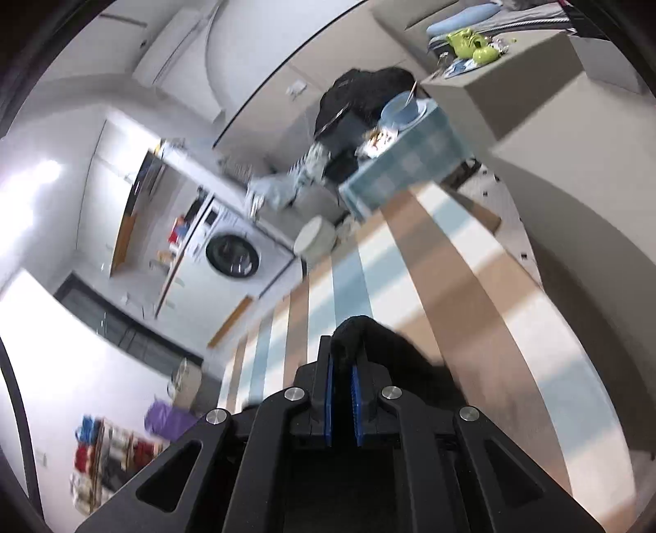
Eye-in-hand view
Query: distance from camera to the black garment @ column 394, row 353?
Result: 13.6 centimeters
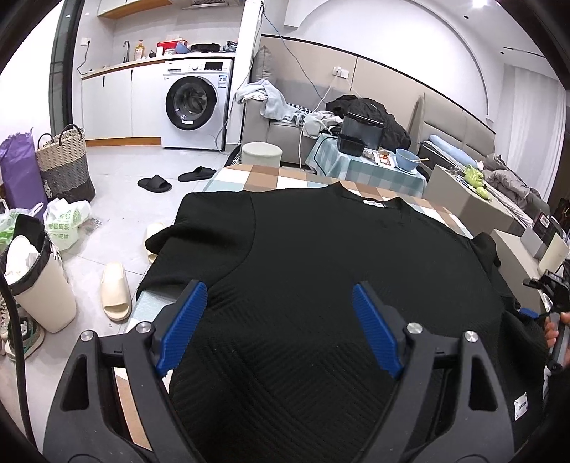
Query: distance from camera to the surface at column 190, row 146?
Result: 213.9 centimeters
